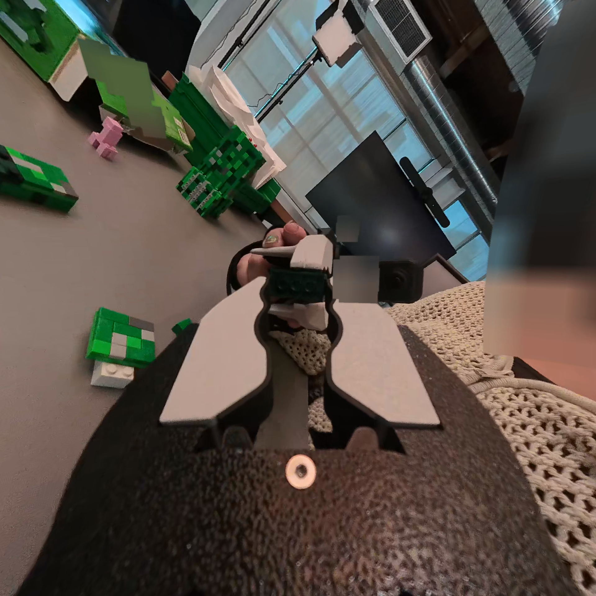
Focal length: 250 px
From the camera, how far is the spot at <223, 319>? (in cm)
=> 9.6
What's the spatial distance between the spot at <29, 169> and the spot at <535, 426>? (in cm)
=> 37.2
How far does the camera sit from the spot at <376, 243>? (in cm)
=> 294.8
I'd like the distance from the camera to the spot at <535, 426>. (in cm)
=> 15.4
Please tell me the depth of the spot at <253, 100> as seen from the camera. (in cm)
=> 369.5
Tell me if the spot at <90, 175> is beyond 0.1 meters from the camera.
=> yes
